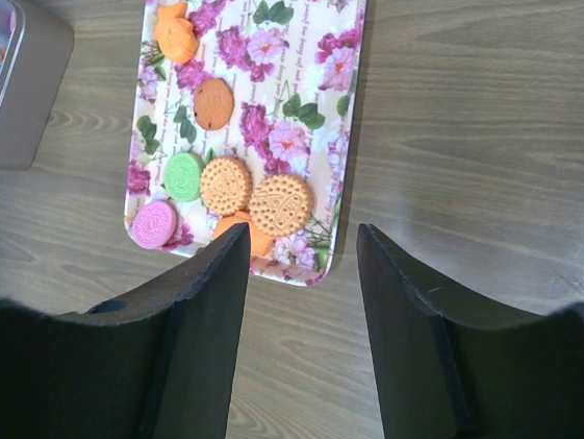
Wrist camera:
**If a hook dragged the pink cookie at pixel (155,222) horizontally until it reached the nearer side edge of the picture, would it move right or left? Format: JSON**
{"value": "left"}

**If the gripper shifted slightly left, as seen from its camera, would its distance to the pink cookie at pixel (155,222) become larger or smaller? Format: JSON**
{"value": "smaller"}

